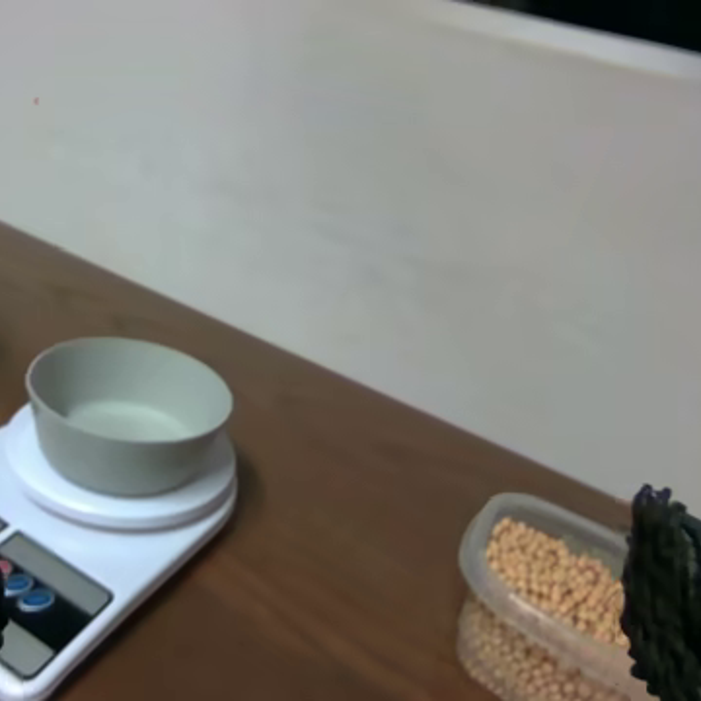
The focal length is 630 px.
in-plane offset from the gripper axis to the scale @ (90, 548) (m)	left 0.111 / down 0.164
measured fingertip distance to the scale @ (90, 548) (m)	0.273
